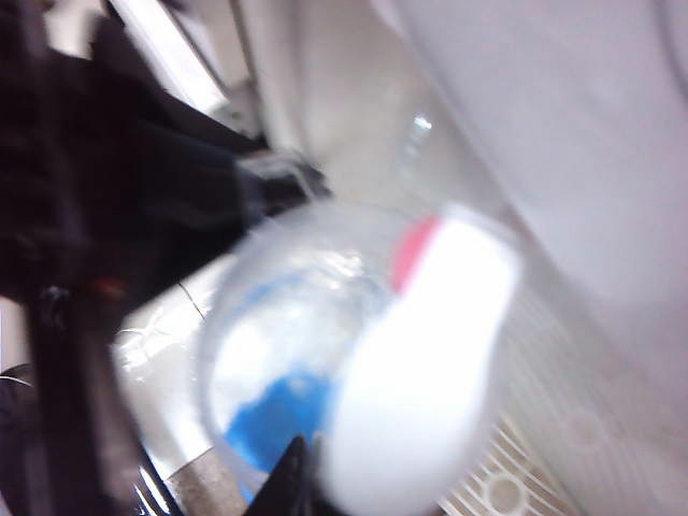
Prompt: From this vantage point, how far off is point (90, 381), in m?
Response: 0.103

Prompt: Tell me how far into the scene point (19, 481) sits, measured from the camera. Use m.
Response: 0.087

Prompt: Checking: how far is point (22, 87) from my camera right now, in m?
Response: 0.104

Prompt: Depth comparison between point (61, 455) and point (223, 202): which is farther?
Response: point (223, 202)

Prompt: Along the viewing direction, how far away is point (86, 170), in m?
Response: 0.100

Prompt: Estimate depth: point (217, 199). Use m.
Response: 0.132

